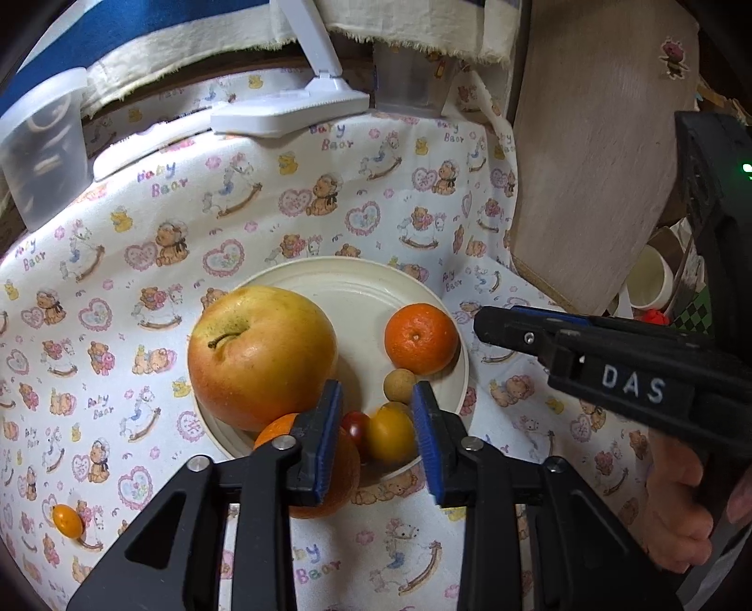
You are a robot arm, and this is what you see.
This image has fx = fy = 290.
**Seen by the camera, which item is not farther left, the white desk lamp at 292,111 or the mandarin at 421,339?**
the mandarin

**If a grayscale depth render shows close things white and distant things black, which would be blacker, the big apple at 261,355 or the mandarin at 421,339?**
the mandarin

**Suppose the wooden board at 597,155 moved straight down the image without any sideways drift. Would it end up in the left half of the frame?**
no

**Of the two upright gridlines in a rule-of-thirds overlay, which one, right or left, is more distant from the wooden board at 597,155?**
left

